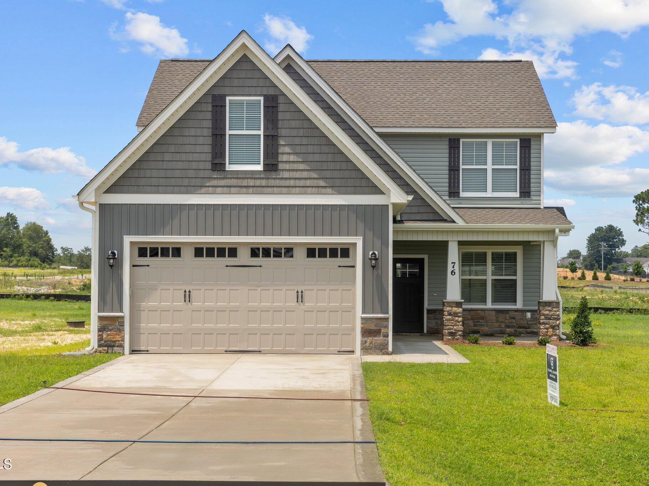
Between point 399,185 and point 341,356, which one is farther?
point 399,185

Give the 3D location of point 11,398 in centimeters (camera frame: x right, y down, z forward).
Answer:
(-449, 224, 856)

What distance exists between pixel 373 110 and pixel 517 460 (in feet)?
42.6

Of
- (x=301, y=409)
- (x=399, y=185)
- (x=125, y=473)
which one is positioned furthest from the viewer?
(x=399, y=185)

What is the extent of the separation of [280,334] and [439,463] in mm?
7335

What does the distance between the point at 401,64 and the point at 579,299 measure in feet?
73.6

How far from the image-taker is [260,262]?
1273cm

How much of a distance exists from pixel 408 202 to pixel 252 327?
14.1 ft

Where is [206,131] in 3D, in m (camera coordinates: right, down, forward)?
(-2.51, -2.38, 12.54)

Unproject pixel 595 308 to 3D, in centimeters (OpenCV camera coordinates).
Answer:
(1301, 315, 2783)

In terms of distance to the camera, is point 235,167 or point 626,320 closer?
point 235,167

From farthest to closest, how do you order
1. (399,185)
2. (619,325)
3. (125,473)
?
(619,325), (399,185), (125,473)

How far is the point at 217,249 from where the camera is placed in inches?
501

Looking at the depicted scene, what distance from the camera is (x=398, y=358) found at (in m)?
12.1

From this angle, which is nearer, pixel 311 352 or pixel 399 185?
pixel 311 352

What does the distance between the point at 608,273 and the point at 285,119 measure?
51354mm

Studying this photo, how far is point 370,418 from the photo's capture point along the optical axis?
725 centimetres

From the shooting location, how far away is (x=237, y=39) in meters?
12.3

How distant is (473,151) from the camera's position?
54.6 ft

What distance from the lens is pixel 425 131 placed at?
16.5 metres

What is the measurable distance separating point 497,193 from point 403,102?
3.94m

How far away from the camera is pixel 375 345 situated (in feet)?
41.0

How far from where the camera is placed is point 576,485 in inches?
206
